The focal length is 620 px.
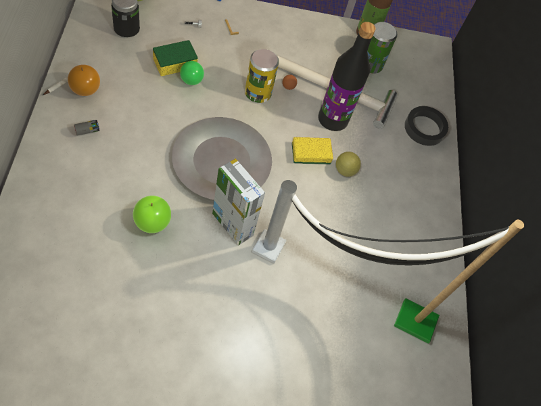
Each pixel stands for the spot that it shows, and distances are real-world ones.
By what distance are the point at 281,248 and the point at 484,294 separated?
424mm

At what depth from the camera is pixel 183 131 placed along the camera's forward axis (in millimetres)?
1401

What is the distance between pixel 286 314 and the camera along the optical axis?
4.062 ft

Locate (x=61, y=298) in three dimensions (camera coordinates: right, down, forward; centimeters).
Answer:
(-40.0, 18.4, 118.7)

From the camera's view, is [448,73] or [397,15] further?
[397,15]

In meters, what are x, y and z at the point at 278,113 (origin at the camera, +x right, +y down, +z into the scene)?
(0.020, -0.215, 1.486)

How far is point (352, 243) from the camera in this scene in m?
1.143

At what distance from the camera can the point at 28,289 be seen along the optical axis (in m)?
1.186

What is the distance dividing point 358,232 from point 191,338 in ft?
1.412

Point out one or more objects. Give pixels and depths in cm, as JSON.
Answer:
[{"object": "can", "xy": [381, 46], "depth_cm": 150.4}, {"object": "ball", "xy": [289, 82], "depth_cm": 149.7}]

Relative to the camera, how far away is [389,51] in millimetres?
1532

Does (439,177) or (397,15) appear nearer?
(439,177)

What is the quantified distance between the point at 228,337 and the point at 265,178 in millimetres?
367

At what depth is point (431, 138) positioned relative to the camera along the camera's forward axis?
148.5cm

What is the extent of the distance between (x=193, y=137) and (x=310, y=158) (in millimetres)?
269

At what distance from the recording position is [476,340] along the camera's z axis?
126.6cm

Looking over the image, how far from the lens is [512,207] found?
3.948 ft

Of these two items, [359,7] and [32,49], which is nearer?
[32,49]
